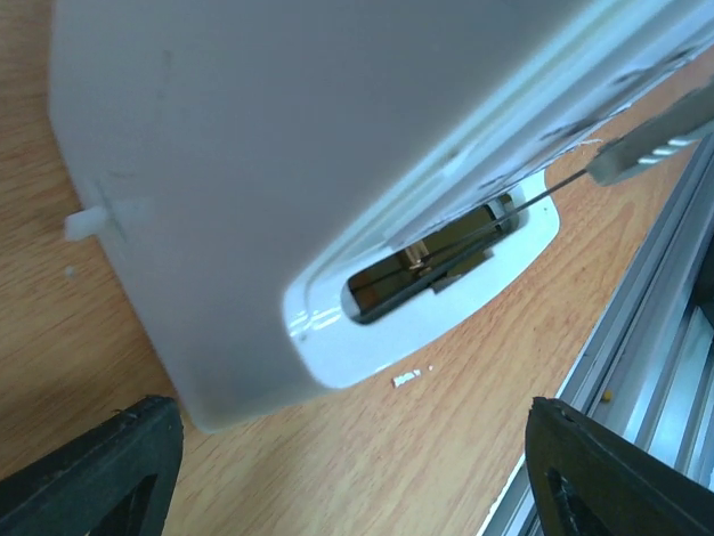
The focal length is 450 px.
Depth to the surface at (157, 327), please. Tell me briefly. Estimated at 0.107 m.
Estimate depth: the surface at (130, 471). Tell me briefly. Roughly 0.074 m from the viewpoint.
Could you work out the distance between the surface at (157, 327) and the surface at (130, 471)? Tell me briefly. About 0.040 m.
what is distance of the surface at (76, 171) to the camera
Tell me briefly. The depth is 0.108 m.
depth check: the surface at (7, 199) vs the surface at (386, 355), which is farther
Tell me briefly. My answer is the surface at (7, 199).
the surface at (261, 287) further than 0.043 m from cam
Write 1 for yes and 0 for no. 1
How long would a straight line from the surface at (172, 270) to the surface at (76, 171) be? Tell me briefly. It's about 0.044 m.
